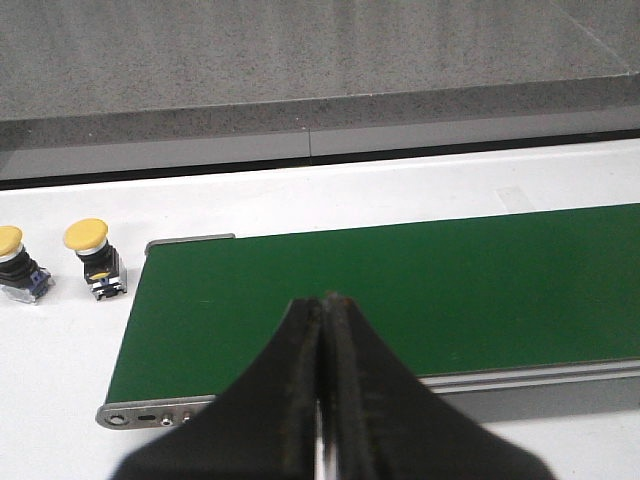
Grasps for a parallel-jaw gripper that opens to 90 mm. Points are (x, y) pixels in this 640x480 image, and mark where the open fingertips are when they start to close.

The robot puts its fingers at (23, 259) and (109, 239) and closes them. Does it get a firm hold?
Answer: No

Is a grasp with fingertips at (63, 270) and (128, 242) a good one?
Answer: Yes

